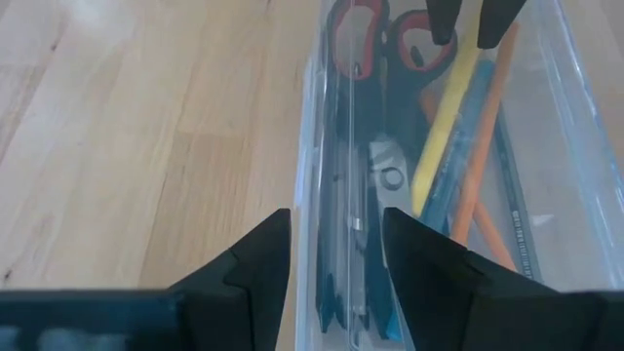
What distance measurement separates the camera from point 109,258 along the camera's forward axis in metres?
0.153

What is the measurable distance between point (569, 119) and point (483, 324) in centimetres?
18.4

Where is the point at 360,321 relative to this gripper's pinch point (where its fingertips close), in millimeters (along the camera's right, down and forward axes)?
(11, 47, 33)

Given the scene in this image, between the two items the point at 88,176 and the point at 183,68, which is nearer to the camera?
the point at 88,176

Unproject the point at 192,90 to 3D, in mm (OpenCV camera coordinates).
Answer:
(-72, -51, 190)

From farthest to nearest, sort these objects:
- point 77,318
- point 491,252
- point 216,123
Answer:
1. point 216,123
2. point 491,252
3. point 77,318

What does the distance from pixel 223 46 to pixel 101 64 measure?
0.249 ft

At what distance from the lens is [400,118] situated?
0.183m

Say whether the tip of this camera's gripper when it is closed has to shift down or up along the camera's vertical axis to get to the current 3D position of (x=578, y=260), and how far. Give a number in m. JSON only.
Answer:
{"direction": "down", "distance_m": 0.023}

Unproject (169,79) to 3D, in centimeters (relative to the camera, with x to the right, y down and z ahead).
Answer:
(-8.8, -5.9, 19.2)

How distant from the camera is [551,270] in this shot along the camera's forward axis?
15.3 centimetres

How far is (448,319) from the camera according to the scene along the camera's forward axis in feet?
0.220

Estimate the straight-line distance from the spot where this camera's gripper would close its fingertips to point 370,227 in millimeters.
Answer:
54

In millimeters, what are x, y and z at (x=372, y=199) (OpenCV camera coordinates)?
(31, 12, 165)

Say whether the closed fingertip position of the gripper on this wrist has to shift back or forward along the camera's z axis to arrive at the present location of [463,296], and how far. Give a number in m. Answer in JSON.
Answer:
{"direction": "back", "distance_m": 0.048}

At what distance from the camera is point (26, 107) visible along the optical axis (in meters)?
0.185

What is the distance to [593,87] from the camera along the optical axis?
0.188 m

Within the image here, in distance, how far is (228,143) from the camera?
177 mm

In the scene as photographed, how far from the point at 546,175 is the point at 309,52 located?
0.506ft

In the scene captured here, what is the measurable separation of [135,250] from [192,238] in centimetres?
2.8

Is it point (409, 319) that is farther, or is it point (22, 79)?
point (22, 79)

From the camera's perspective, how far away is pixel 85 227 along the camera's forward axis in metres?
0.159

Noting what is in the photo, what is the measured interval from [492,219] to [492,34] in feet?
0.304

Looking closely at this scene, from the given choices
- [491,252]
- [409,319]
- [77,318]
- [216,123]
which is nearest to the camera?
[77,318]

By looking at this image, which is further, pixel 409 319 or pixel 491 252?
pixel 491 252

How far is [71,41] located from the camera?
0.660ft

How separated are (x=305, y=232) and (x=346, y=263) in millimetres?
25
